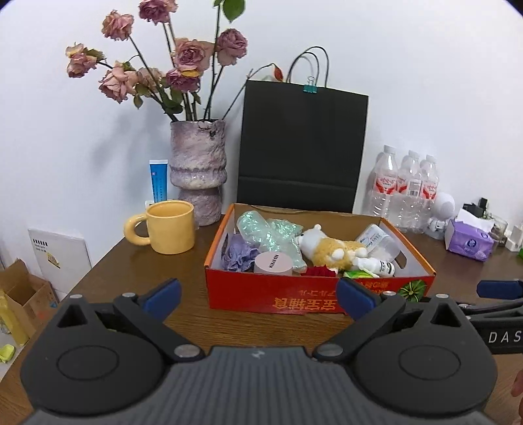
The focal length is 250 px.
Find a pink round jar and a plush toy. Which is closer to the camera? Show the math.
Pink round jar: at (273, 263), depth ~ 33.8 cm
Plush toy: at (333, 250), depth ~ 37.4 cm
Comparison: 33.8 < 37.4
Closer to the camera: pink round jar
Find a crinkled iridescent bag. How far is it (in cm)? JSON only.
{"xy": [271, 231], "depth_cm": 40.7}
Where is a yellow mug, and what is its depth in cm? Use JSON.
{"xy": [165, 227], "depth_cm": 41.1}
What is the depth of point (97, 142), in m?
0.596
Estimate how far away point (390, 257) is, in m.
0.396
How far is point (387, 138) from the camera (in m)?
0.554
